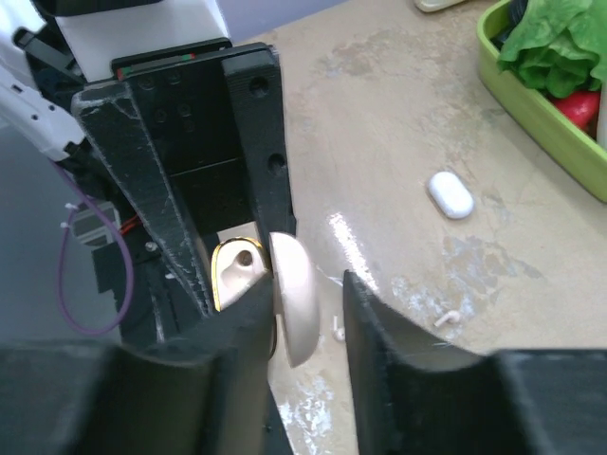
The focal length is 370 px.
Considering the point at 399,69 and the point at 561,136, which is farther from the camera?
the point at 399,69

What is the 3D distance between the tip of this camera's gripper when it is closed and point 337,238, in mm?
333

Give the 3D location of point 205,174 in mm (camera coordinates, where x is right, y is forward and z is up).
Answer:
(-51, 179, 28)

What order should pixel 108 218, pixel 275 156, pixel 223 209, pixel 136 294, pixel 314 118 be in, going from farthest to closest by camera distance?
pixel 314 118, pixel 108 218, pixel 136 294, pixel 223 209, pixel 275 156

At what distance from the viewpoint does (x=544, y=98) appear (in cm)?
44.3

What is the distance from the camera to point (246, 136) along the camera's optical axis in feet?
0.505

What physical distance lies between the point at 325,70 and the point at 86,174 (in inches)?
15.52

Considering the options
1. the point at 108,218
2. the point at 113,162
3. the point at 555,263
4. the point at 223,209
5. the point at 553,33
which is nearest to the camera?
the point at 113,162

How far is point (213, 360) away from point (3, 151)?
749 mm

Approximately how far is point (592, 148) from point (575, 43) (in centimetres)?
11.2

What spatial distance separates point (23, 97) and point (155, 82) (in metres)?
0.304

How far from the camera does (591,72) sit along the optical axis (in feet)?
1.268

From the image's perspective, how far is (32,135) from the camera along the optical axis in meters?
0.369

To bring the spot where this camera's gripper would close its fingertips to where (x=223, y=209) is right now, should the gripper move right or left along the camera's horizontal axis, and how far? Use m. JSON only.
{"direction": "left", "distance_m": 0.046}

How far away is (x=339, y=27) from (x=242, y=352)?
0.689 m

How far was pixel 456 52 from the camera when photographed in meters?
0.594

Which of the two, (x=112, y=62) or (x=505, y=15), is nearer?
(x=112, y=62)

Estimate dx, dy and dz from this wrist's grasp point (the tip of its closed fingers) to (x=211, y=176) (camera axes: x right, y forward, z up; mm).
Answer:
(-47, 31, 45)

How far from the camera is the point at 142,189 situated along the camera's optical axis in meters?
0.148

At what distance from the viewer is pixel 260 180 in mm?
160

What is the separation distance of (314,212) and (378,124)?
6.74 inches

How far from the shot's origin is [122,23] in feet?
0.456

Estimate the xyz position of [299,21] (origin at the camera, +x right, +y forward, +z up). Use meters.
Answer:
(-0.021, 0.672, 0.385)

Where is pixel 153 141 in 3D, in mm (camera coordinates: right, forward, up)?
(-63, 147, 36)

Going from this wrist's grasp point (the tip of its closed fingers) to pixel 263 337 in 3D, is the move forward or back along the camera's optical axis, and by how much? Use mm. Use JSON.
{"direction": "back", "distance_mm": 30}

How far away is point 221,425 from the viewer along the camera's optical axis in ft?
0.221

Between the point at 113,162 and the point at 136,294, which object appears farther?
the point at 136,294
